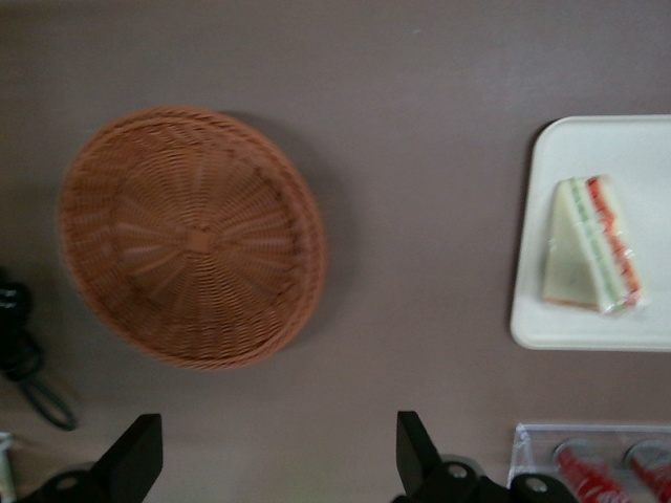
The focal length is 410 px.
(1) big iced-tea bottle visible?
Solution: No
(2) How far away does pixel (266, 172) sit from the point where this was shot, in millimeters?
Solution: 433 millimetres
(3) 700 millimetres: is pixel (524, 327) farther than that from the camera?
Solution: No
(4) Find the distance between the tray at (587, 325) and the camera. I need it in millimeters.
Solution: 485 millimetres
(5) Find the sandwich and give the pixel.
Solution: (589, 248)
